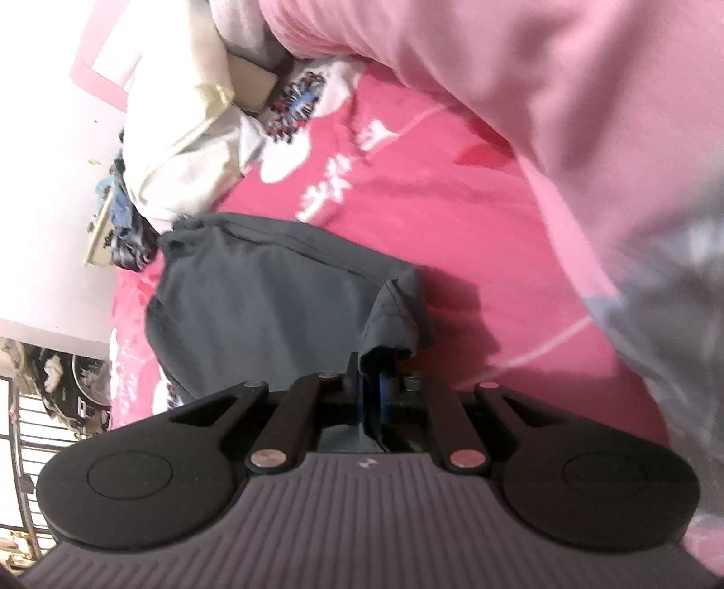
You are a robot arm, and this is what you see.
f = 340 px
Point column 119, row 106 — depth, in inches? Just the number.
37.6
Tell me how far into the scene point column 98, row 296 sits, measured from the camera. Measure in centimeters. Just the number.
143.6
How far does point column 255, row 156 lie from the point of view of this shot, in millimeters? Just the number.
400
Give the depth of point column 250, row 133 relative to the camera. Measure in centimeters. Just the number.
38.3
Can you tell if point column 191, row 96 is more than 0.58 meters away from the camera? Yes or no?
No
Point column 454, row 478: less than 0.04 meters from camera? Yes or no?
No
